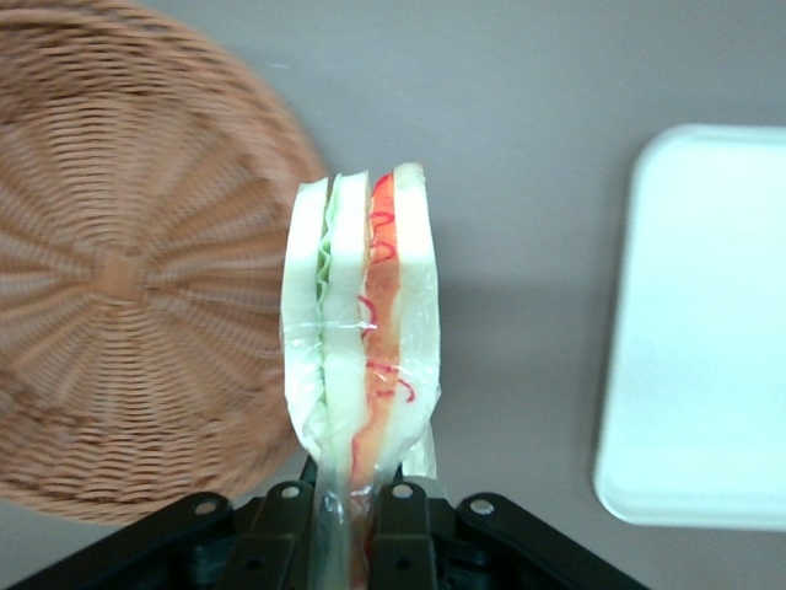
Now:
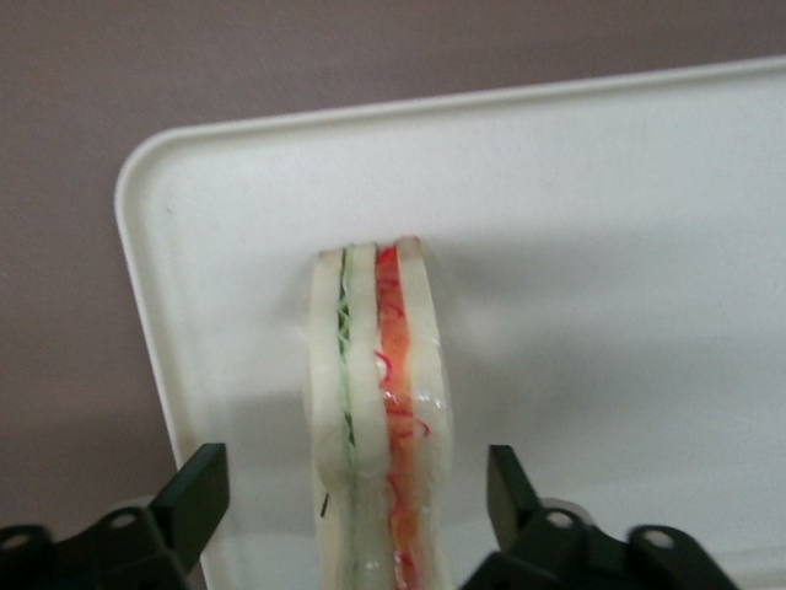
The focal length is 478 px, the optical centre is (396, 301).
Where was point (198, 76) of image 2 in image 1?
[707, 90]
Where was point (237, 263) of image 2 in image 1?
[691, 225]
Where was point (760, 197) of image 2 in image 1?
out of view
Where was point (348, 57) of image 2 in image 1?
out of view
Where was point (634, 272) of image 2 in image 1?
out of view
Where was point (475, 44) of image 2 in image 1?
out of view
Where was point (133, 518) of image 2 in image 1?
on the gripper
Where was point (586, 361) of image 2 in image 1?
out of view
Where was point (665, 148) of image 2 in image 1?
out of view
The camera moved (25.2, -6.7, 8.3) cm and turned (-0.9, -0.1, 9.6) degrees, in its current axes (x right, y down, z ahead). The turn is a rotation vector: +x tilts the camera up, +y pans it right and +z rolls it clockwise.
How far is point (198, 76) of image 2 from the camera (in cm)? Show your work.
Match in image 1: (707, 90)
Lens distortion: small
Corrected for the turn = (707, 90) rotated by (0.9, 0.1, -9.6) degrees = (670, 31)
Parallax in x = 670 - 198 = 472 px
Pixels from centre = 670 - 396 = 274 px
Depth = (focal length * move right - pixels from centre * move ahead) / parallax = (478 * 25.2 - 274 * 8.3) / 472 = (12045.6 - 2274.2) / 472 = 9771.4 / 472 = 20.7 cm
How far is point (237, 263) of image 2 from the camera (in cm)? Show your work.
Match in image 1: (691, 225)
Lens distortion: small
Corrected for the turn = (691, 225) rotated by (0.9, 0.1, -9.6) degrees = (676, 169)
Parallax in x = 676 - 237 = 439 px
Pixels from centre = 676 - 396 = 280 px
Depth = (focal length * move right - pixels from centre * move ahead) / parallax = (478 * 25.2 - 280 * 8.3) / 439 = (12045.6 - 2324) / 439 = 9721.6 / 439 = 22.1 cm
